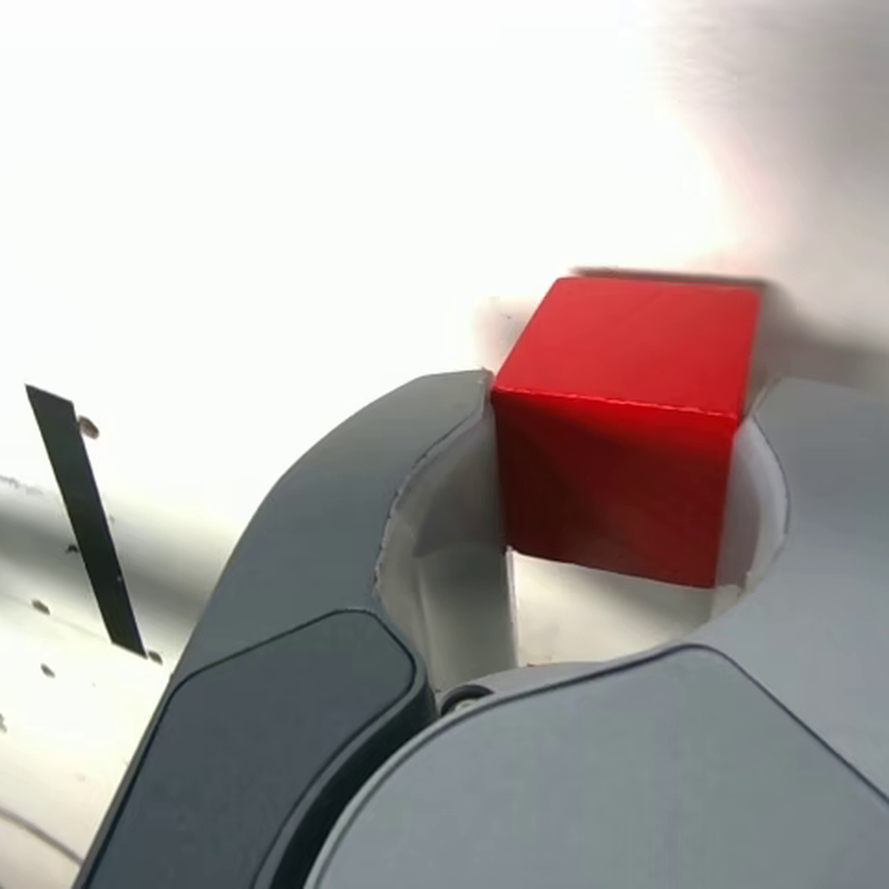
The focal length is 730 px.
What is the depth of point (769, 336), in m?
0.149
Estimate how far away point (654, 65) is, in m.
0.128
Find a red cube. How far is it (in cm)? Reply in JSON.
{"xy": [621, 384], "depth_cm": 10.9}
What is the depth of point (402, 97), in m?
0.146
